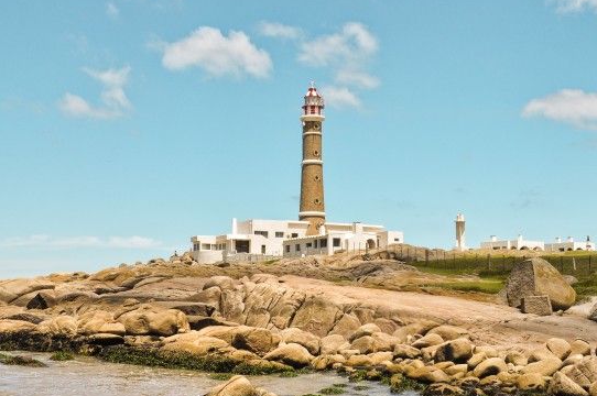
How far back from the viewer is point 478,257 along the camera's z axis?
7542 cm

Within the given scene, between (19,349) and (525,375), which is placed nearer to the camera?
(525,375)

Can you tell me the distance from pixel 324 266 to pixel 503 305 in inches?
1346

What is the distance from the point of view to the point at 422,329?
31538mm

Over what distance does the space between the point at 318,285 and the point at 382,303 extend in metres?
5.46

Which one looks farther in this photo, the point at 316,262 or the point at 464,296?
the point at 316,262

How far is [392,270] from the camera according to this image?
193 feet

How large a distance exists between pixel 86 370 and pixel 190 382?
15.2ft

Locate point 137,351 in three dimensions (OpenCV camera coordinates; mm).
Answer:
(-5970, 5688, 31680)

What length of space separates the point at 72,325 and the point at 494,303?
18.4 m

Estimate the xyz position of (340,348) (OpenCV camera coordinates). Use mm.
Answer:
(1474, 5227, 29727)

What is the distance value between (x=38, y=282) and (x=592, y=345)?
34.4 m

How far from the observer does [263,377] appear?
26.4 meters

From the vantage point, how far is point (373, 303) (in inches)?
1370

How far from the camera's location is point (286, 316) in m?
35.1

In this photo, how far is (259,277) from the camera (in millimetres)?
41832

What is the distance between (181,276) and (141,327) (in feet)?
49.8

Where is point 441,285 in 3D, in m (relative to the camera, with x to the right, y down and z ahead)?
(8.17, 5.02, 48.90)

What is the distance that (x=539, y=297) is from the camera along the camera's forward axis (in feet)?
116

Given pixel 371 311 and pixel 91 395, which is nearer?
pixel 91 395

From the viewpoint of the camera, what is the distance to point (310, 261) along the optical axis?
254 feet

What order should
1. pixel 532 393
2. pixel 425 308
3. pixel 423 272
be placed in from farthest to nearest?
pixel 423 272 > pixel 425 308 > pixel 532 393

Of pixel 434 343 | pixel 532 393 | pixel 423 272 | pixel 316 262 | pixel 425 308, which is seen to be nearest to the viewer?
pixel 532 393
